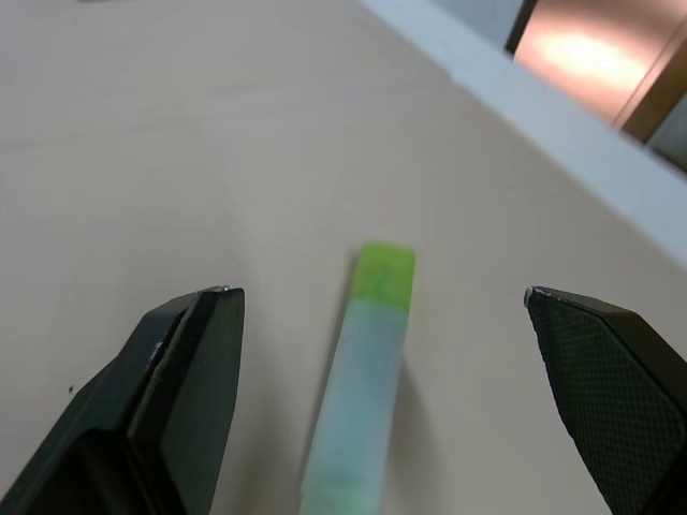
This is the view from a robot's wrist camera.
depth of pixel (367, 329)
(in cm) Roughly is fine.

17

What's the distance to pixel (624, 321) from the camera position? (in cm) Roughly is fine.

7

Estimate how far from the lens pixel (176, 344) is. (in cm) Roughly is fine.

7

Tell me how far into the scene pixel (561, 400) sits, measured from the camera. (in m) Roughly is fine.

0.09

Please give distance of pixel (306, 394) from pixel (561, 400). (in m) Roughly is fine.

0.09

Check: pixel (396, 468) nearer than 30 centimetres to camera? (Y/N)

Y

